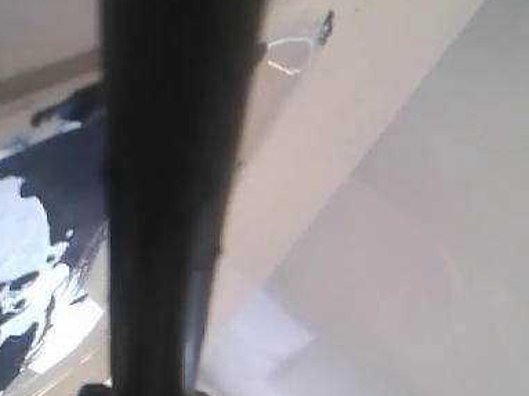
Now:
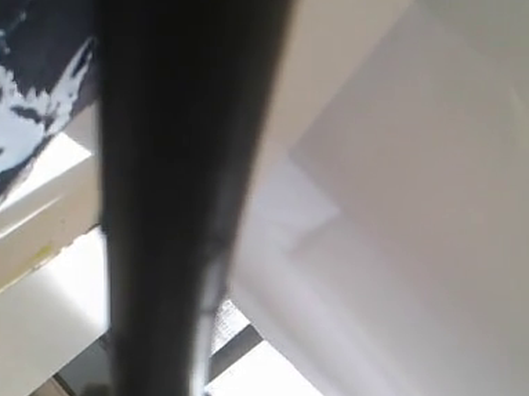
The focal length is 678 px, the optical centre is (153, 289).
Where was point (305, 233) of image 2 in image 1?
[284, 359]
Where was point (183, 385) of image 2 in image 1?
on the gripper
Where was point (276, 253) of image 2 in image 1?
[260, 376]
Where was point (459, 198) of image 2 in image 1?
[415, 332]
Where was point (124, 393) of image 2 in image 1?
on the gripper
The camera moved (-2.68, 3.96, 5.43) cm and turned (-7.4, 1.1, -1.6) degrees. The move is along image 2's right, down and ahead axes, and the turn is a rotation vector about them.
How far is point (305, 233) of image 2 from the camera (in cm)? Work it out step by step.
In image 1: (284, 359)
Lens distortion: small
With the camera's turn undone = (284, 359) rotated by (7.4, -1.1, 1.6) degrees = (269, 275)
Disparity in y = 275 - 233 = 42 px
Pixels from centre = 275 - 289 = -14 px
Depth = (focal length * move down - pixels from centre * move ahead) / disparity = (678 * 3.96 - (-14) * 5.43) / 42 = (2684.88 - (-76.02)) / 42 = 2760.9 / 42 = 65.7 cm
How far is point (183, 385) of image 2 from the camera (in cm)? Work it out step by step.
In image 1: it moves with the camera, so can't triangulate
Depth: about 8.8 cm
